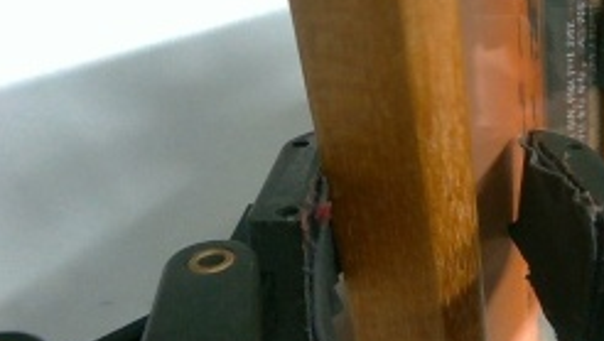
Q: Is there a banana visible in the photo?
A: No, there is no banana visible in the photo.
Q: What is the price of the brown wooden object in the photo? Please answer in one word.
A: Unknown
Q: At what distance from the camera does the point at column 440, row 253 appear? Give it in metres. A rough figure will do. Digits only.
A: 0.08
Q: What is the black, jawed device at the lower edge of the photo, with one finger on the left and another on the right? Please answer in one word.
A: Gripper
